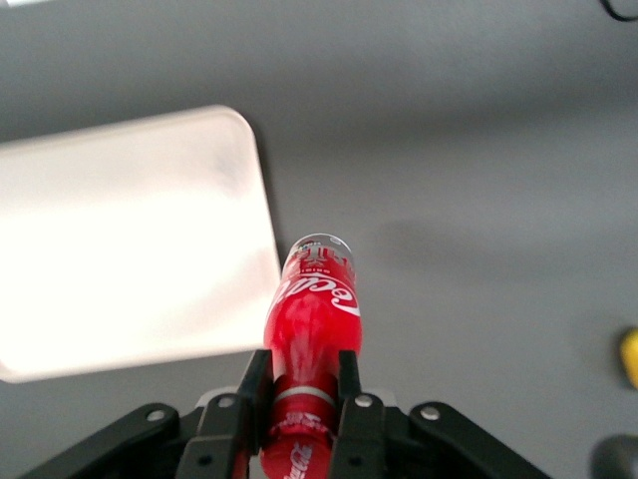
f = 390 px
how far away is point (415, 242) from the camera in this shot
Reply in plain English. From the viewpoint of this photo, point (415, 242) is 42.4 cm away.
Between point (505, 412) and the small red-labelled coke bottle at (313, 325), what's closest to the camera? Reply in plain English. Depth-wise, of point (505, 412) and the small red-labelled coke bottle at (313, 325), the nearer is the small red-labelled coke bottle at (313, 325).
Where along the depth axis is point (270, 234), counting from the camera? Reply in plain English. Point (270, 234) sits 42.2 cm from the camera.
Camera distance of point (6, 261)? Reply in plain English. Point (6, 261) sits 43.7 cm from the camera.
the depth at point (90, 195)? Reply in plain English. In camera coordinates, point (90, 195) has a depth of 41.9 cm.
